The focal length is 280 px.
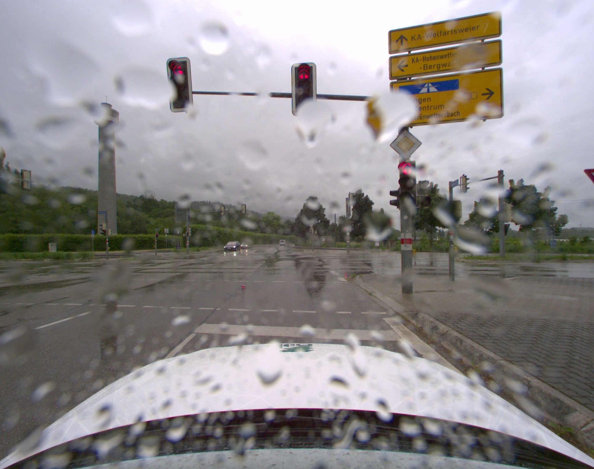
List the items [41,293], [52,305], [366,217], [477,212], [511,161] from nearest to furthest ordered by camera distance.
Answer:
[52,305] → [511,161] → [41,293] → [366,217] → [477,212]

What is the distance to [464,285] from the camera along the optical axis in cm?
902

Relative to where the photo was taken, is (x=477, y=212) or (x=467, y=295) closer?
(x=467, y=295)

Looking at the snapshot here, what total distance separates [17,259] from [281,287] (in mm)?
30408

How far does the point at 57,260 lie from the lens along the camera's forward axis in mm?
24560

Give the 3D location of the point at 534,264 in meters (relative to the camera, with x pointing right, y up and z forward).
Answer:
(12.61, -1.58, 15.65)

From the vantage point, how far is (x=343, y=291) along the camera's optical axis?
26.2 ft

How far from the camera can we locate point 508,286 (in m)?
8.67

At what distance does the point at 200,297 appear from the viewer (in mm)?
7245

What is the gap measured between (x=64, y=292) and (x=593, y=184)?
1441 cm

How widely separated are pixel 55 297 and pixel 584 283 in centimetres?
1551

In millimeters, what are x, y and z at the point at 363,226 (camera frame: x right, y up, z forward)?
(10845, 1325, 46984)

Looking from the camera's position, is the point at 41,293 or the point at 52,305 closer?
the point at 52,305

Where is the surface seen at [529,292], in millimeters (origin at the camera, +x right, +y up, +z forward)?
(6130, -1516, 7769)

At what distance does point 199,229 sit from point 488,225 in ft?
165

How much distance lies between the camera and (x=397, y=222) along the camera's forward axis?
7.83 metres

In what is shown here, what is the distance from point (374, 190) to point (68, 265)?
2836 centimetres

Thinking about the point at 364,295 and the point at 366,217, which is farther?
the point at 366,217

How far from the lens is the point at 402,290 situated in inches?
305

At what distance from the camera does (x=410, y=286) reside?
8.50 meters

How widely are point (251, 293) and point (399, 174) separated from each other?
5092mm

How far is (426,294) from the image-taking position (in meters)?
7.41

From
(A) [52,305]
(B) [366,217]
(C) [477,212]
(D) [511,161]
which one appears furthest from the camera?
(C) [477,212]
